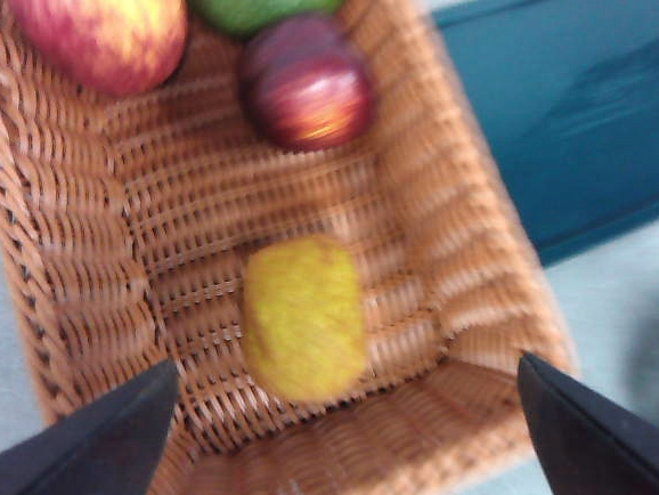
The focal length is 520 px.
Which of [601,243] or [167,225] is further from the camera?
[601,243]

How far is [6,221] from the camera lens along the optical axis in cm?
20.3

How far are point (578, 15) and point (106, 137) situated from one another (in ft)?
0.94

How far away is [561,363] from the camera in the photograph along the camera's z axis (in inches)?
8.09

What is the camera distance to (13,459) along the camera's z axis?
83 mm

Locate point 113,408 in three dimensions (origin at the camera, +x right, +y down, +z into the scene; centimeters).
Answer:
(-4.0, 3.0, 9.9)

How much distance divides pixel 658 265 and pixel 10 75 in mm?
337

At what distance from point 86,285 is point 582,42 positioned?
0.31 metres

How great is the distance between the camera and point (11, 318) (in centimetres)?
25.4

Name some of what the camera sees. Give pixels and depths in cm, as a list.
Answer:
- yellowish fruit (304,317): 20.6 cm
- streaked apple (89,25): 21.6 cm
- dark red fruit (307,92): 22.7 cm

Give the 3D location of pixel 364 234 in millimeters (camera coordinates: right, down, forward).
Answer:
(18, -7, 269)

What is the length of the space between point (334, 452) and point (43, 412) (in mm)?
109

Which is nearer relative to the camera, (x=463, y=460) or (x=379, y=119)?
(x=463, y=460)

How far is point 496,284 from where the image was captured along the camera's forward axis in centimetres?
22.4

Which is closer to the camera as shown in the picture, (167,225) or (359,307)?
(359,307)

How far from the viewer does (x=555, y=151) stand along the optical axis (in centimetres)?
29.6

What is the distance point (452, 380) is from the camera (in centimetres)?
23.7

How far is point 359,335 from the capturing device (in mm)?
217
